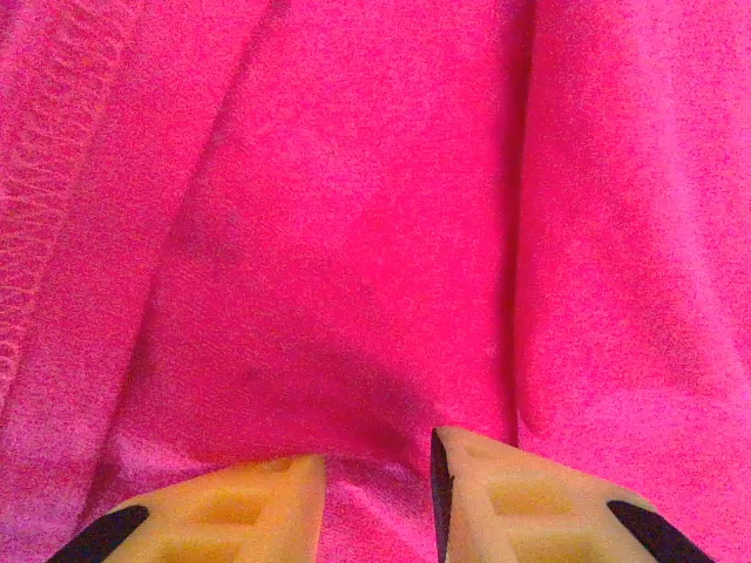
The camera is separated from the red fabric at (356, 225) by 3.3 inches.
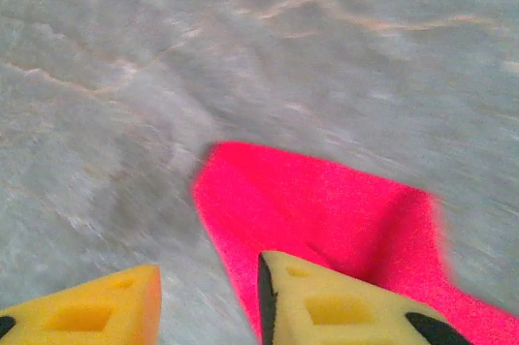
The camera is separated from the red cloth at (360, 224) by 8.3 inches.
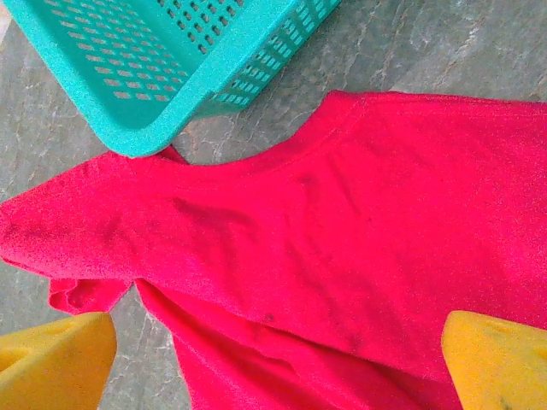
The camera is separated from the basket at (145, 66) by 8.9 inches.
